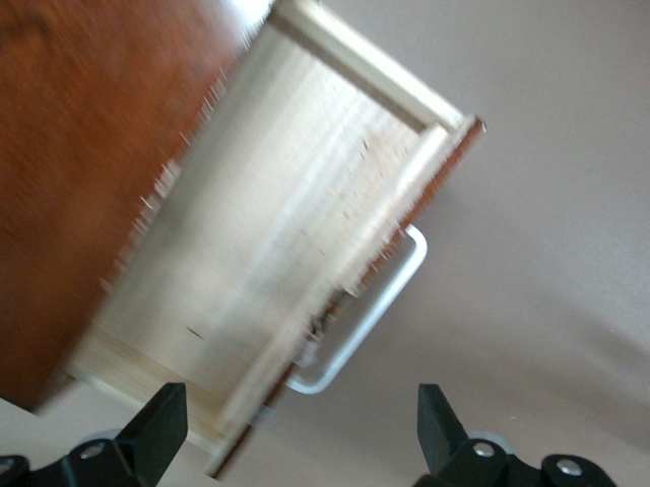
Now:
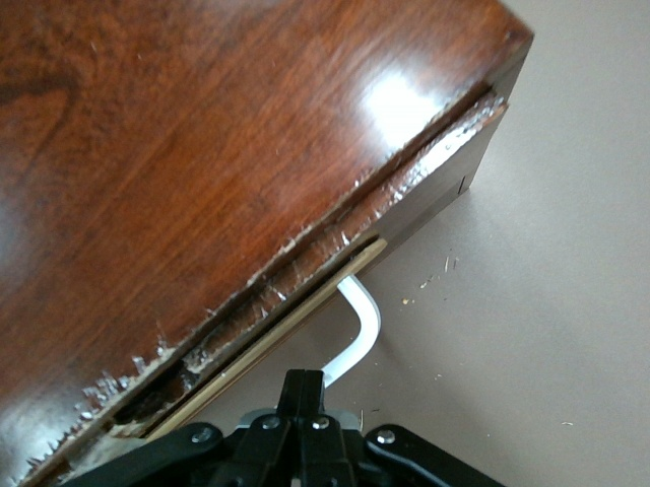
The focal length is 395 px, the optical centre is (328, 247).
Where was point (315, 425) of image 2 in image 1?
on the gripper
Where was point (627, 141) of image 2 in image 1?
out of view
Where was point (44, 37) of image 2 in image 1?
out of view
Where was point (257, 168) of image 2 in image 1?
[185, 45]
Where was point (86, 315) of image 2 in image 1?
[114, 162]
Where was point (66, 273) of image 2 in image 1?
[90, 143]
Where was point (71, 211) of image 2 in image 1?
[77, 105]
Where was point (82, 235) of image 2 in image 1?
[91, 117]
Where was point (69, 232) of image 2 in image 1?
[81, 118]
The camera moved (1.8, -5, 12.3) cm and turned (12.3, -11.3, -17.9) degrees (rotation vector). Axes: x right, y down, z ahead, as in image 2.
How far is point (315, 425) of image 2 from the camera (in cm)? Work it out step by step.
Match in image 1: it moves with the camera, so can't triangulate
Depth by eye ≈ 11.6 cm
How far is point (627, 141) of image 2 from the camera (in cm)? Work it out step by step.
Match in image 1: out of view, so can't triangulate
Depth by eye ≈ 27.9 cm
